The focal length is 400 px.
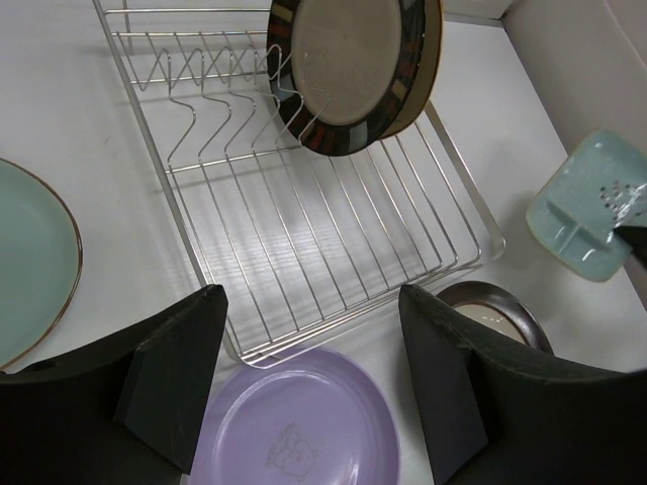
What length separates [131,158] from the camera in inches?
15.70

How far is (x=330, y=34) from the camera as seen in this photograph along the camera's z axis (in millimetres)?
405

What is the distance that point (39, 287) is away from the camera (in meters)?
0.325

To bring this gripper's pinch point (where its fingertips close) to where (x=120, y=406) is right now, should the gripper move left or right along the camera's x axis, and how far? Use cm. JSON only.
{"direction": "left", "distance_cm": 3.3}

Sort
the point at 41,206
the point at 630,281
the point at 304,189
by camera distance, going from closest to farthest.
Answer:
1. the point at 41,206
2. the point at 304,189
3. the point at 630,281

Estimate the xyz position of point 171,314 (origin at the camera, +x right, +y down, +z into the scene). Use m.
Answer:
(-0.043, 0.018, 0.110)

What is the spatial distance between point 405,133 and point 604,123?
40.9 centimetres

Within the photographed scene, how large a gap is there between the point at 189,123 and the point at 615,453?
1.526 ft

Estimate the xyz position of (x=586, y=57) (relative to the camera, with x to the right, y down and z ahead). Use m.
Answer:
(0.471, -0.346, 0.707)

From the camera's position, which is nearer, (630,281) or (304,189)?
(304,189)

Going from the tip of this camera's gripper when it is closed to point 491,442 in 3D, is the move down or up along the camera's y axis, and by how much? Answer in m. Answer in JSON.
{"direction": "down", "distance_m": 0.017}

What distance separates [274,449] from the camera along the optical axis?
359mm

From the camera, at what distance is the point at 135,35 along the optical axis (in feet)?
1.459

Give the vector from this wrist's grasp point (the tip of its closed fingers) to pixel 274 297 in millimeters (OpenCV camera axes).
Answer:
(-48, 35, 261)

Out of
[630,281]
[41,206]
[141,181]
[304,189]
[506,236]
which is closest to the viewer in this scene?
[41,206]

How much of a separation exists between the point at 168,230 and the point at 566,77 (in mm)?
769

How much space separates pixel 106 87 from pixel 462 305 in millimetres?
471

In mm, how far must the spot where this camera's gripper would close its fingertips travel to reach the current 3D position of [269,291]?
268

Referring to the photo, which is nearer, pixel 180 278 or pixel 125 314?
pixel 125 314

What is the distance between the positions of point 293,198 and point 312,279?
98mm

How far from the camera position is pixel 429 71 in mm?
374

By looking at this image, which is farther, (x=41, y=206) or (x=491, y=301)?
(x=491, y=301)

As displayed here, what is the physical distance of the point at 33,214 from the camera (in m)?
0.340

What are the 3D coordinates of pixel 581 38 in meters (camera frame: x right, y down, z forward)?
(0.463, -0.379, 0.709)

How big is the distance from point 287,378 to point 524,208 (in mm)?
462

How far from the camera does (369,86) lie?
0.383 m

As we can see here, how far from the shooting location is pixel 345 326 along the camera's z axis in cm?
43.6
